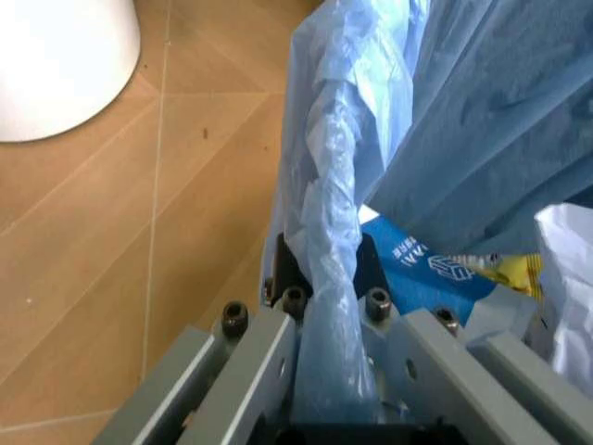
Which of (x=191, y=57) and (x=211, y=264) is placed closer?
(x=211, y=264)

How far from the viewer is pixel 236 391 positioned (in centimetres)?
6.5

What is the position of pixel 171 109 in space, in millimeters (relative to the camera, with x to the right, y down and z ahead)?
(-228, -157, 552)

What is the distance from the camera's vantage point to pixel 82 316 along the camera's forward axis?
0.419 metres

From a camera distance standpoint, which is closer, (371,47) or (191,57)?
(371,47)

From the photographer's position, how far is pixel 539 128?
17.3cm

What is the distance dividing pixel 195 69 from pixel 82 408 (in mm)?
469

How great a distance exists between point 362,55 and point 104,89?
0.558 meters

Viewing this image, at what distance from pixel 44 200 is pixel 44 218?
2.4 centimetres

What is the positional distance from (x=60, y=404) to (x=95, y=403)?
43mm

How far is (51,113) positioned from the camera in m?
0.475

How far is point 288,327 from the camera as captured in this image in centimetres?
8.3

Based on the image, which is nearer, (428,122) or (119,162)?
(428,122)

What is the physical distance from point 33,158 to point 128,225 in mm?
194

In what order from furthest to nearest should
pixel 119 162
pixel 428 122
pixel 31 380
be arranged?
pixel 119 162
pixel 31 380
pixel 428 122

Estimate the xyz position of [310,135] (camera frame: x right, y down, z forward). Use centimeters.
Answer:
(0.6, -2.3, 10.6)

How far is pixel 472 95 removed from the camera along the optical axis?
18.4 cm

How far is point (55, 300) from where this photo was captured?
0.422 metres

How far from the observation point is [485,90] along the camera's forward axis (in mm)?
179

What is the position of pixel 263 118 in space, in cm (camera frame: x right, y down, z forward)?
(-6.0, -15.0, 57.3)

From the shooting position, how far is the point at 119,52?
52.7cm

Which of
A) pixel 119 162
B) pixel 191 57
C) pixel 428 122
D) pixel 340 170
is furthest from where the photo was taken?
pixel 191 57

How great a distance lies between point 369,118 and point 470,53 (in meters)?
0.109
